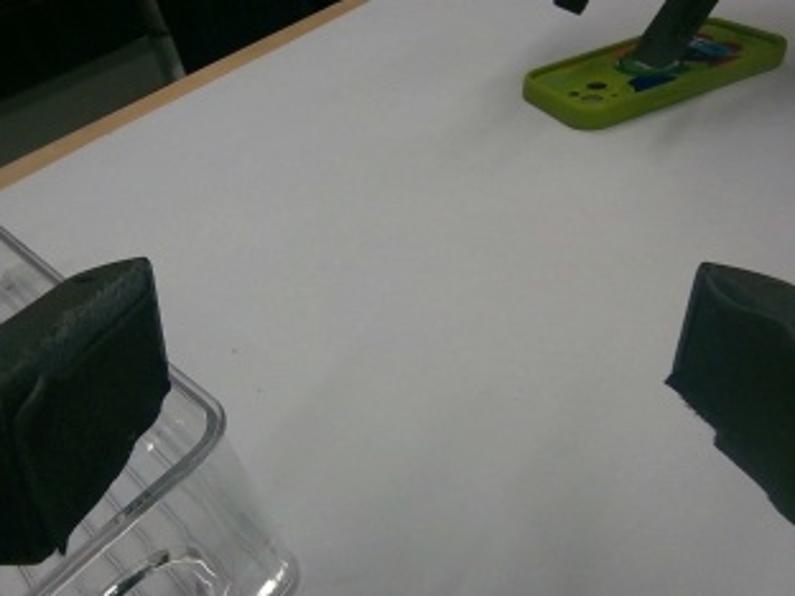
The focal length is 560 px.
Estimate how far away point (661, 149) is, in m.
0.299
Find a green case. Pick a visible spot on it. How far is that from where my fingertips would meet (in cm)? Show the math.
Where the fingertips would meet: at (406, 282), depth ≈ 10.8 cm
Green case: at (594, 92), depth ≈ 33.4 cm
Ahead = object depth − fingertip depth = 33.4 − 10.8 = 22.6 cm
Right of the fingertips ≈ 12.5 cm
Down from the fingertips ≈ -12.5 cm
Straight-line distance = √(ahead² + right² + down²) = √(22.6² + 12.5² + (-12.5)²) = 28.7 cm
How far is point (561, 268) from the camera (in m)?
0.241
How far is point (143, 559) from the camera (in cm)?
16.8
